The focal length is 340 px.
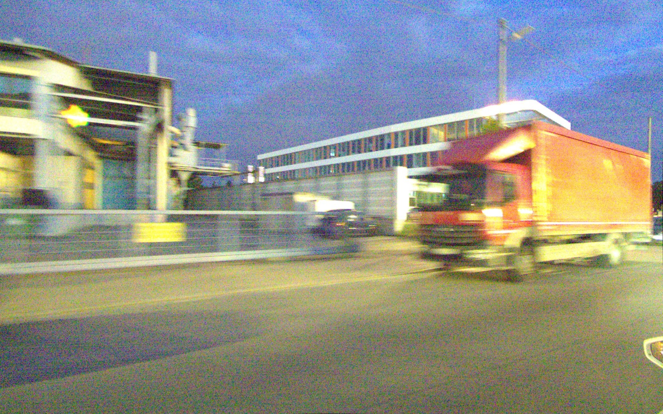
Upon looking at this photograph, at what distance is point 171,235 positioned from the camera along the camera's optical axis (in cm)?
853

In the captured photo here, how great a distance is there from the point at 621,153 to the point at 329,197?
52.9 feet

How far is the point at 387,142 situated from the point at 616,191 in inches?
2005

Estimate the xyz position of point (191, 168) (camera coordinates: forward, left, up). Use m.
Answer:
(32.51, 13.66, 3.74)

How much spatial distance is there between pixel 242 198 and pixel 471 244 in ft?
99.7

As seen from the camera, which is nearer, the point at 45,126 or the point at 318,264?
the point at 318,264

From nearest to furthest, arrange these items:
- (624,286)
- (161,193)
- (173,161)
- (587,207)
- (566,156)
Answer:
(624,286)
(566,156)
(587,207)
(161,193)
(173,161)

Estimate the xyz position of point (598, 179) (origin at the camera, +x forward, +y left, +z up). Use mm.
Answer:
(9571, -7462, 812)

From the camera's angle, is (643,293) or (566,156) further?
(566,156)

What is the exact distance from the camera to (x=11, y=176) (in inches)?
747

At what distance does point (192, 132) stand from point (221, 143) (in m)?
2.79

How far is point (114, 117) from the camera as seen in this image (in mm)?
22319

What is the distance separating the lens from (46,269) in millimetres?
7256

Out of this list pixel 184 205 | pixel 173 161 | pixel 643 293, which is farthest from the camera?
pixel 184 205

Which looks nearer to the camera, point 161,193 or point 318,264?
point 318,264

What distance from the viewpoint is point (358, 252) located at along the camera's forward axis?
12.3 metres

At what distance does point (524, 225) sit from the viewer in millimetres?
7709

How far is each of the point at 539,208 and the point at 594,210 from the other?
293cm

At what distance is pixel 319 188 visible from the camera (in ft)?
85.6

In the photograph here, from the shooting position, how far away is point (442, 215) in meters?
7.99

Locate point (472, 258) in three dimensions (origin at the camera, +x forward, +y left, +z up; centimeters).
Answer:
(728, -298, -102)

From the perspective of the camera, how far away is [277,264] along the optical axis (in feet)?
30.7

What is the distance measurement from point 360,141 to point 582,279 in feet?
193
